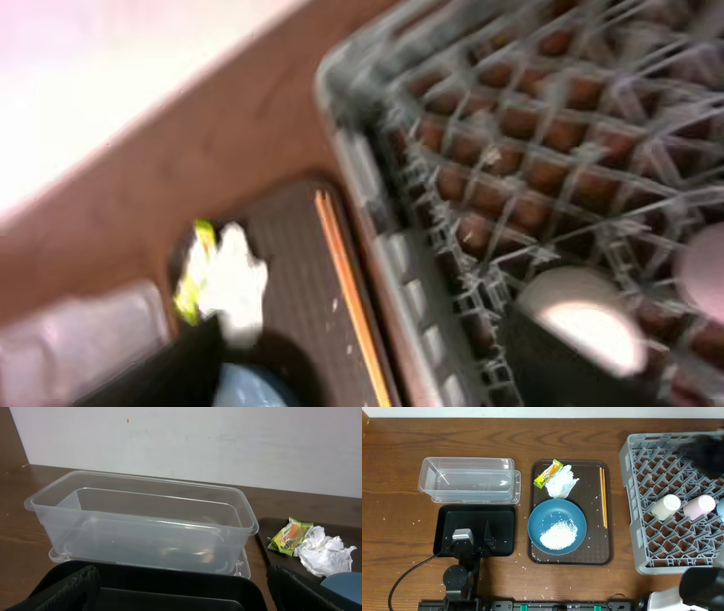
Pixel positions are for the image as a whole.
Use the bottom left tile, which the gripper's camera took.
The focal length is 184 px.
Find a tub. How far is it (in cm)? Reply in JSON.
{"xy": [142, 521], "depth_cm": 24.0}
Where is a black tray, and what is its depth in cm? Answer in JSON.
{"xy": [170, 583], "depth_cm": 24.9}
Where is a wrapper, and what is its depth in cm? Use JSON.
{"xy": [290, 536], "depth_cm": 37.0}
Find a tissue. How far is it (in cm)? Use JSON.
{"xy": [325, 551], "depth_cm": 33.0}
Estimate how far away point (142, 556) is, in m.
0.285
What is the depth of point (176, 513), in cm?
36.9
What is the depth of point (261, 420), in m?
0.509
